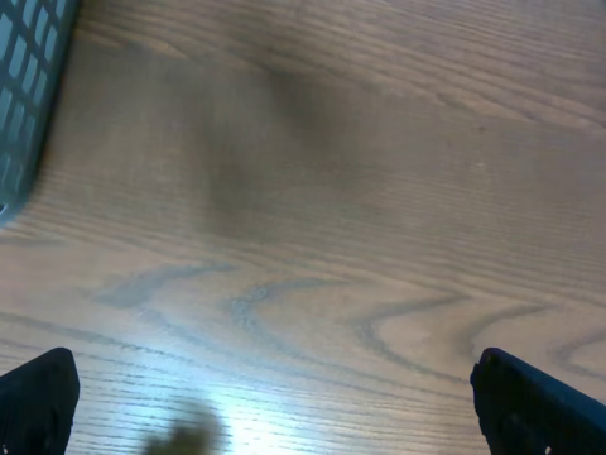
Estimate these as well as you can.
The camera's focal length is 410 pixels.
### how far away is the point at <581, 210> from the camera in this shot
The point at <581, 210> is at a depth of 420 mm.

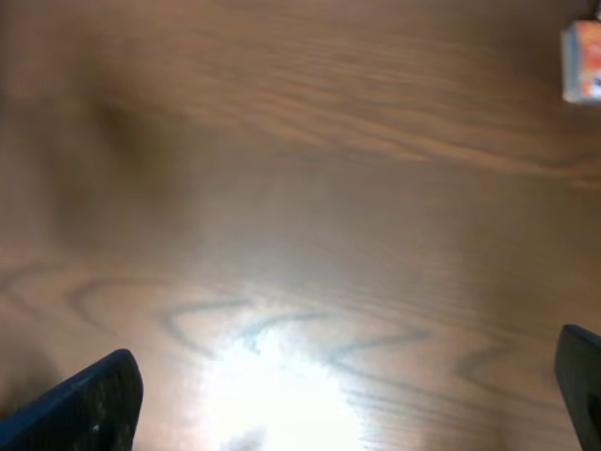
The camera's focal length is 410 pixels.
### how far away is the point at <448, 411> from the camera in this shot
The point at <448, 411> is at a depth of 428 mm.

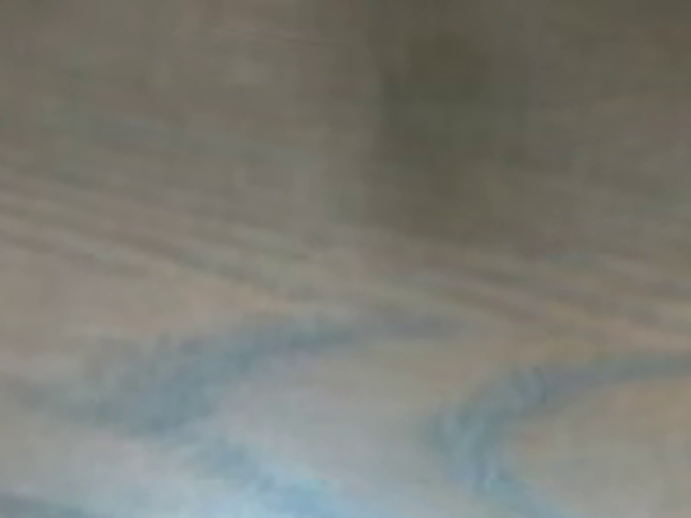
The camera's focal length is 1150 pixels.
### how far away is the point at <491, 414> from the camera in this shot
The point at <491, 414> is at a depth of 353 mm.

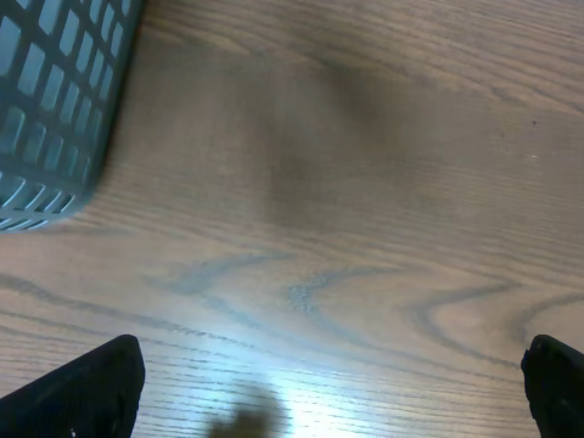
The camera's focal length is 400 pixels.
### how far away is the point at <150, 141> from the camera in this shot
The point at <150, 141> is at a depth of 368 mm.

